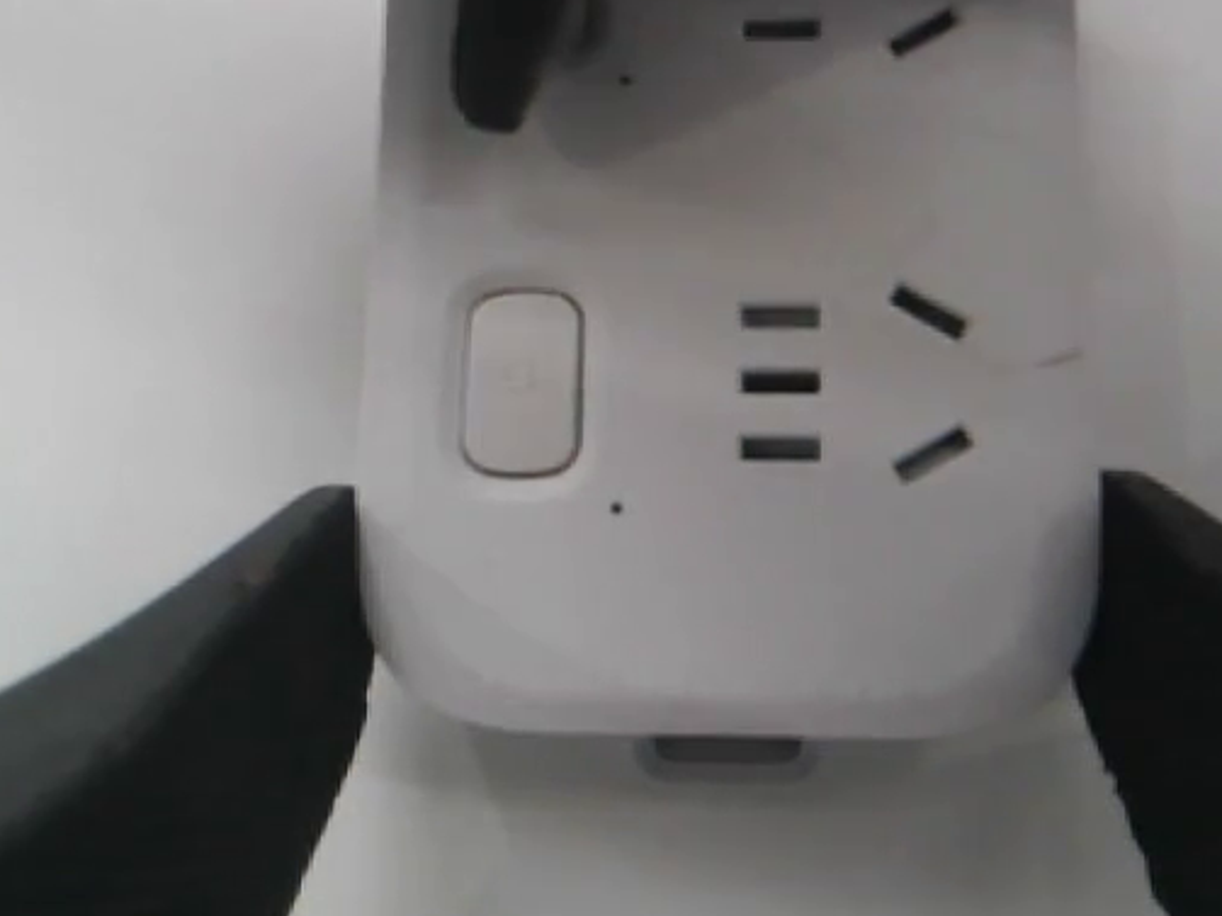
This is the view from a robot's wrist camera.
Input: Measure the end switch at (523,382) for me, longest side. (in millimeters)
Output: ~18 mm
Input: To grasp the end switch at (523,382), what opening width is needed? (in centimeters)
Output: ~1.1 cm
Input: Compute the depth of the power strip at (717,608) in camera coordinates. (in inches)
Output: ~4.2 in
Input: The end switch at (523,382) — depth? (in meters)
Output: ~0.112 m
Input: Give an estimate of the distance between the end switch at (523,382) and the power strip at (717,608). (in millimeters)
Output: ~27 mm
